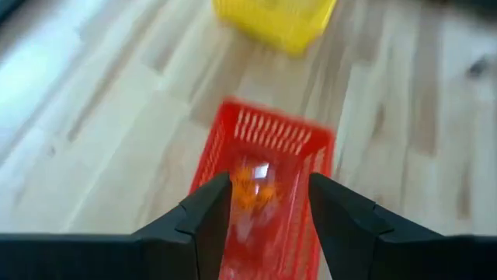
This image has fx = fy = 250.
**If I want the jaws centered on the yellow basket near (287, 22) vertically in the wrist view, how far up or down do I go, in inches? Reply in plain English.**
You need 3.4 inches up.

**Along the gripper's pointing direction, would the yellow basket lie beyond a 4 inches advance?**
yes

**The yellow basket sits on which side of the fingers, left or right? Reply in plain English.**
From what I can see, right.

